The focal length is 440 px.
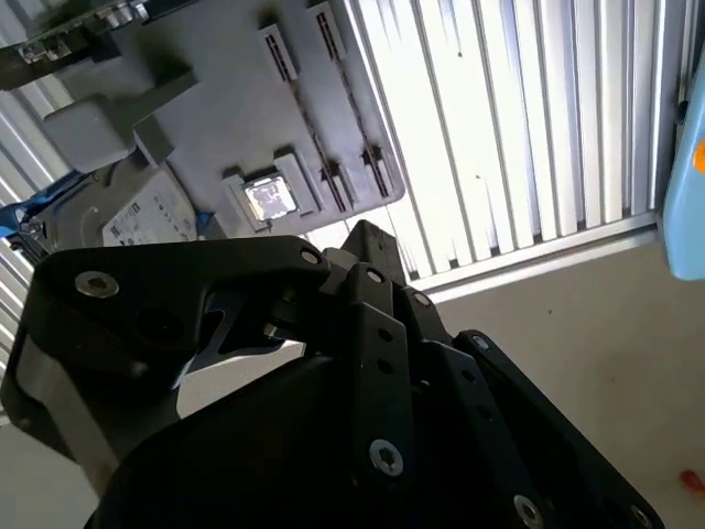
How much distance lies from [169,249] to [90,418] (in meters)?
0.036

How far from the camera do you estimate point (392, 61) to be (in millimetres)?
316

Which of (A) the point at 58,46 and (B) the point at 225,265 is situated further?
(A) the point at 58,46

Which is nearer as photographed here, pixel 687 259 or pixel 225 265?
pixel 225 265

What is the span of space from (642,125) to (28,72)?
423 mm

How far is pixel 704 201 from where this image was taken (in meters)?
0.338

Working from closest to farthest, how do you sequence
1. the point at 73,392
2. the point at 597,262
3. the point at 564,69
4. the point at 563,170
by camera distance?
the point at 73,392, the point at 564,69, the point at 563,170, the point at 597,262

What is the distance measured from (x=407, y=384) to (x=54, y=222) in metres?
0.225

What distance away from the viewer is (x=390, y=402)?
75mm

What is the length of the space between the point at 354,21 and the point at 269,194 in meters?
0.141

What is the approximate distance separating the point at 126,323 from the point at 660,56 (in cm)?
39.6

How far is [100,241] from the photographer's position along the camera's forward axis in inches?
9.98

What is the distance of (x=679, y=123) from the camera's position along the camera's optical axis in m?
0.332

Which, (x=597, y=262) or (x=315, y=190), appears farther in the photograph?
(x=597, y=262)

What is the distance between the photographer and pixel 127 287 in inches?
2.99

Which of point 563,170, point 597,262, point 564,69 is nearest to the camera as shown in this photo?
point 564,69

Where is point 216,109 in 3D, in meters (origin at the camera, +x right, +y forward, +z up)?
(-0.101, 0.325, 0.115)

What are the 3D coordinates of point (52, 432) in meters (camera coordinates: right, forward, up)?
(-0.053, 0.076, -0.030)

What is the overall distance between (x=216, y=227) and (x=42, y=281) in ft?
1.013

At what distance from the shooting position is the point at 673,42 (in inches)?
12.29

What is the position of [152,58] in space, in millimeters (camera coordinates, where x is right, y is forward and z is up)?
(-141, 306, 145)

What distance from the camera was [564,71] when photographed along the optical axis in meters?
0.322

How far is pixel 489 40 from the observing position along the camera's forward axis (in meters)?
0.309
